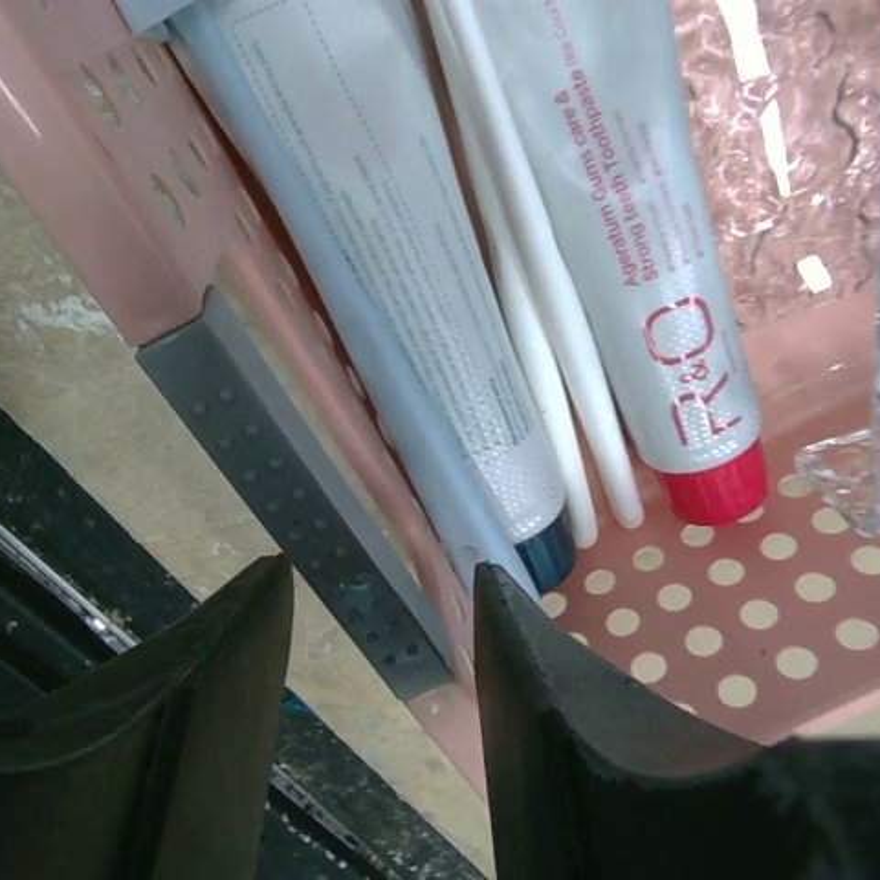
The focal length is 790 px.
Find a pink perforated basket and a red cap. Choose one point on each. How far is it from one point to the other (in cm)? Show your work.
Pink perforated basket: at (774, 618), depth ≈ 18.8 cm
Red cap: at (715, 494), depth ≈ 19.7 cm
Offset in the image plane ≈ 3.1 cm
Depth offset = 19.7 - 18.8 = 0.9 cm
Straight-line distance = sqrt(offset in the image plane^2 + depth offset^2) = sqrt(3.1^2 + 0.9^2) = 3.2 cm
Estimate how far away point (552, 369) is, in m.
0.19
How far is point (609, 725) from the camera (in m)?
0.07
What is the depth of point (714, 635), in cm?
19.2
